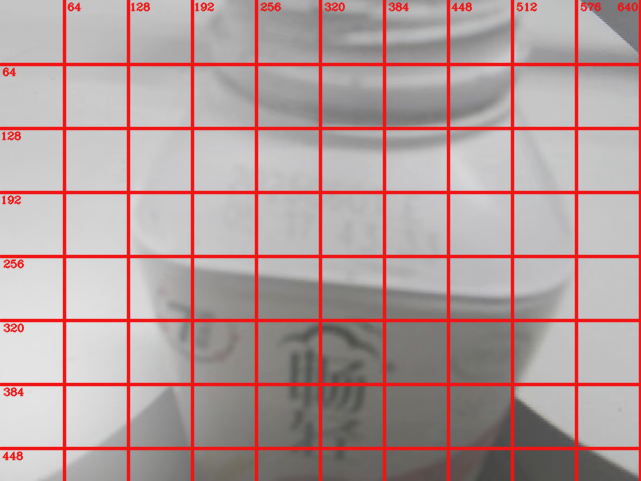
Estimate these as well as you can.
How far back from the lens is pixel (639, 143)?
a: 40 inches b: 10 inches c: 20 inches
b: 10 inches

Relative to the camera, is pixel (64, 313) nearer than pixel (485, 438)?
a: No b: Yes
a: No

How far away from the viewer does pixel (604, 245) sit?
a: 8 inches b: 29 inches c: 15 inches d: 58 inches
a: 8 inches

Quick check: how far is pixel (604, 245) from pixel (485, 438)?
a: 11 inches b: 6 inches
b: 6 inches

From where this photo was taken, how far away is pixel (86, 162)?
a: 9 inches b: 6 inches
a: 9 inches

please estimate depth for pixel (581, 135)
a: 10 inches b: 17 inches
a: 10 inches

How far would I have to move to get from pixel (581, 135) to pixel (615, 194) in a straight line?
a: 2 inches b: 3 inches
a: 2 inches

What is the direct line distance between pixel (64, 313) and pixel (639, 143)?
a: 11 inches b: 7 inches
a: 11 inches

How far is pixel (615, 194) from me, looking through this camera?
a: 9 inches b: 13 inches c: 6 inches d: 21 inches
a: 9 inches

